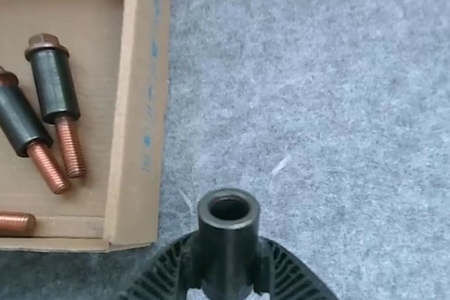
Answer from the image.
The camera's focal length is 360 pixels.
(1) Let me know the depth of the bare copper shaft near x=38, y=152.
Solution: It's roughly 18.0 centimeters from the lens.
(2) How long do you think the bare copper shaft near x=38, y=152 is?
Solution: About 2.9 centimeters.
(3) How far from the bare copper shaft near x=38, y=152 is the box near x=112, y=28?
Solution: The distance is about 8.0 centimeters.
